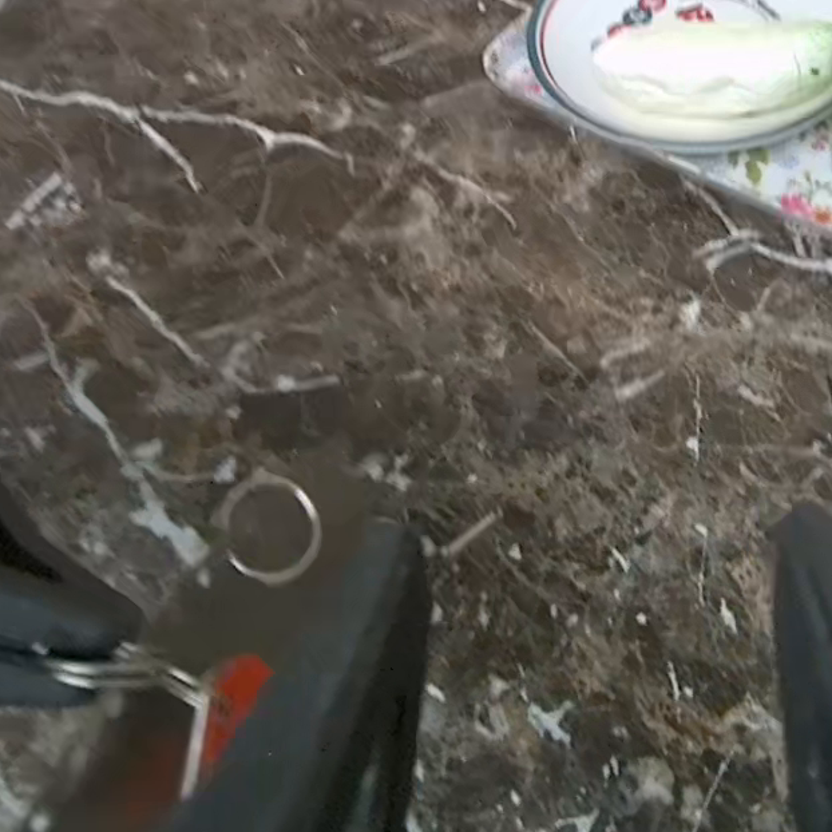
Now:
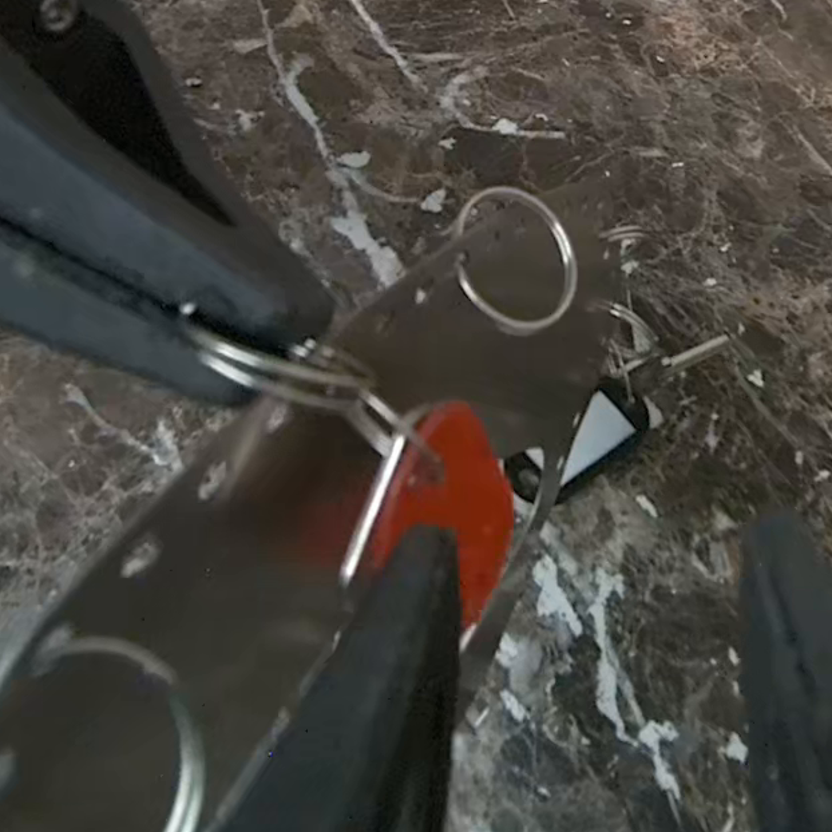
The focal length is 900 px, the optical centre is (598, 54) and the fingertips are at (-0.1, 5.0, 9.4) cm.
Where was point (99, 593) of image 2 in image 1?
out of view
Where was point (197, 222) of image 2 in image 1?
[36, 586]
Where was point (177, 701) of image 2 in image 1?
out of view
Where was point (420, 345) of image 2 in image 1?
[206, 619]
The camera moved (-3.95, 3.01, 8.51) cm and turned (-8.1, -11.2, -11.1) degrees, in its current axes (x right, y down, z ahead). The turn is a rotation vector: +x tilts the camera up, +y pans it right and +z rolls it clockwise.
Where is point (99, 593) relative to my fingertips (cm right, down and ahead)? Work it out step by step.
Same point in image 1: out of view, so can't triangulate
Depth ≈ 9.0 cm
Right of the camera ≈ -5.0 cm
Down from the camera ≈ 5.1 cm
Offset = (right, down, depth) − fingertips = (-5.0, 5.1, 9.0) − (-0.1, 5.0, 9.4) = (-4.9, 0.1, -0.4) cm
Is that point where the fingertips would close? maybe
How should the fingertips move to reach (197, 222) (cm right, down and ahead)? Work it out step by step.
Same point in image 1: (36, 586)
Lens distortion: small, but non-square pixels can throw off triangulation
Depth ≈ 10.6 cm
Right of the camera = (x − centre x) × depth ÷ focal length = (197 − 598) × 10.6 ÷ 900 = -4.7 cm
Down from the camera = (y − centre y) × depth ÷ focal length = (222 − 54) × 10.6 ÷ 900 = 2.0 cm
Offset = (right, down, depth) − fingertips = (-4.7, 2.0, 10.6) − (-0.1, 5.0, 9.4) = (-4.6, -3.0, 1.2) cm
Is that point where the fingertips would close? no
